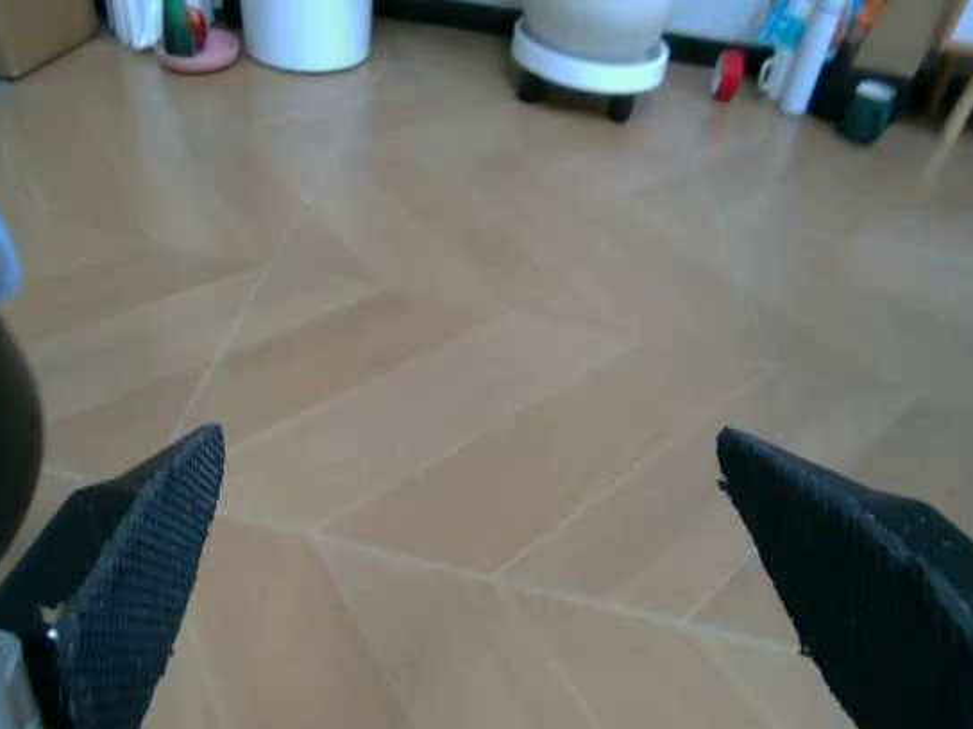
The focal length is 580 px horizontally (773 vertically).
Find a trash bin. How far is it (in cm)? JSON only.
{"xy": [290, 34], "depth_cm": 145.4}
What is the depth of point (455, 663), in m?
0.559
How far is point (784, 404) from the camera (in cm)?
82.8
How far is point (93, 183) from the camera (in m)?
1.081
